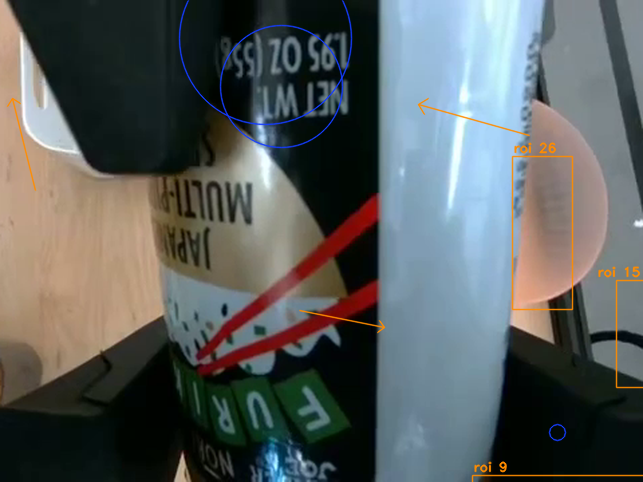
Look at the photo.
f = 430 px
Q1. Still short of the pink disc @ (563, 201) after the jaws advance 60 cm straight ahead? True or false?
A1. false

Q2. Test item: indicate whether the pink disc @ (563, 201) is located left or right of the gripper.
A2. right

